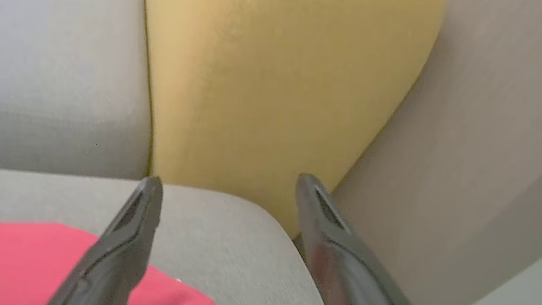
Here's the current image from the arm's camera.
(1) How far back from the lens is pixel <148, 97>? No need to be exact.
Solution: It's roughly 56 cm from the lens.
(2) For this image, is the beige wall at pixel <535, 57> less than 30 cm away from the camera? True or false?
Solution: false
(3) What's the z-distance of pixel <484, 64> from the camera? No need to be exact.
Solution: Pixel <484, 64> sits about 43 cm away.
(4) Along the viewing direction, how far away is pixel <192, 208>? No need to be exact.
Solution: About 38 cm.
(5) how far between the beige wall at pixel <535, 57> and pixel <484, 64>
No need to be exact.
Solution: That's roughly 5 cm.
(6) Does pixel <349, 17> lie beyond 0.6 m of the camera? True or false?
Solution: false
